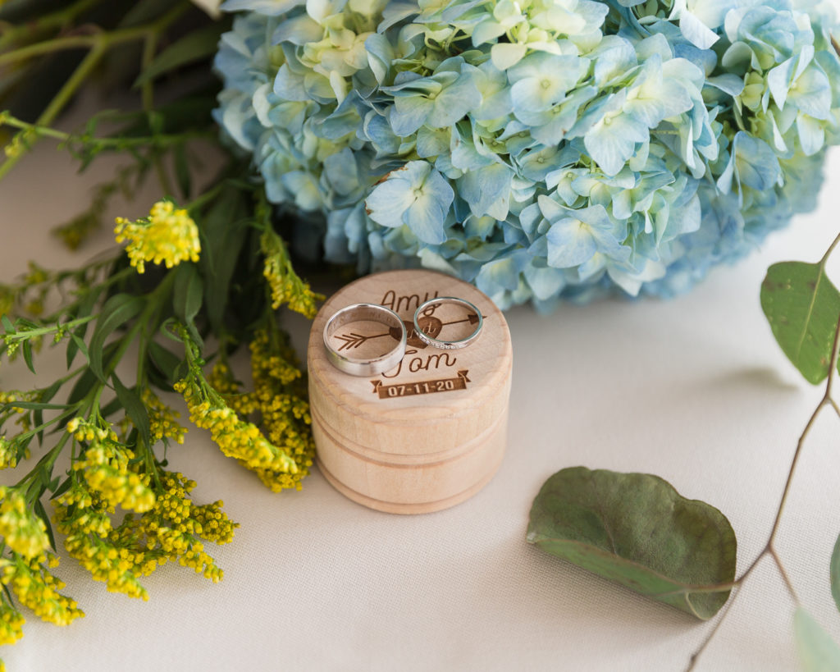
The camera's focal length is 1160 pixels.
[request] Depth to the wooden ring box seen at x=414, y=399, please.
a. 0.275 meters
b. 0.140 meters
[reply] a
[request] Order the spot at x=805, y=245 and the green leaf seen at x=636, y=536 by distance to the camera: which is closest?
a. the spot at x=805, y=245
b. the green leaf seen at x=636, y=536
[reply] b
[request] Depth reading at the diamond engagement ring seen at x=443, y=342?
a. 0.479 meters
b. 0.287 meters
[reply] b
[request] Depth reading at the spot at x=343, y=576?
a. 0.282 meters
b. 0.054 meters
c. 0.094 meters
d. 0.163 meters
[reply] a
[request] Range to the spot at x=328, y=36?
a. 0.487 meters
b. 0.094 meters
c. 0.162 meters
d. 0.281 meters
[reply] d
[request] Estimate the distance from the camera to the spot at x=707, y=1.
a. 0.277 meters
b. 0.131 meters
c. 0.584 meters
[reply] a
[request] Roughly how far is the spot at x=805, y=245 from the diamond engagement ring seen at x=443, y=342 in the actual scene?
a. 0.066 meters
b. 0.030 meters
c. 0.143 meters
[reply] c
